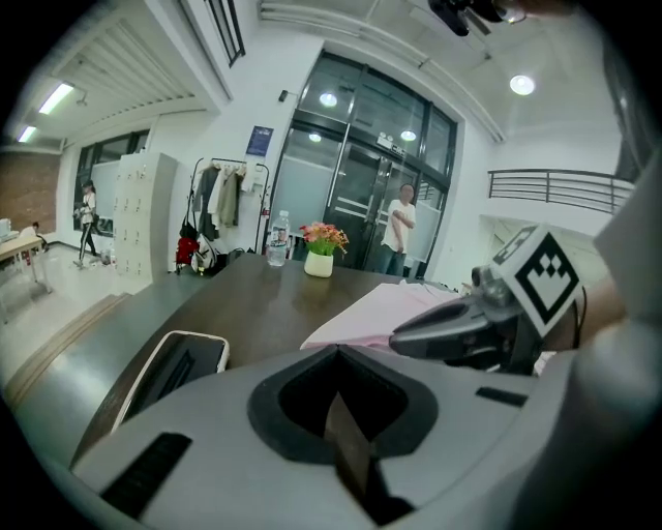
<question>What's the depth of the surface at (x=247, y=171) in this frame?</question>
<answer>1.62 metres</answer>
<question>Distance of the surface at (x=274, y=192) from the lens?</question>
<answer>2.30 metres</answer>
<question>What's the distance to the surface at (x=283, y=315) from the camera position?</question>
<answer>0.29 metres</answer>
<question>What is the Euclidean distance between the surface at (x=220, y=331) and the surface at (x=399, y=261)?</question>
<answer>2.34 metres</answer>
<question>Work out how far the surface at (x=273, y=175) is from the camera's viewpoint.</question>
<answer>2.06 metres</answer>
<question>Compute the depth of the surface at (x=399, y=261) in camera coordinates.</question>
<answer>2.22 metres</answer>
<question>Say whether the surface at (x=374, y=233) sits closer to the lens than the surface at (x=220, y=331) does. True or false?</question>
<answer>false</answer>
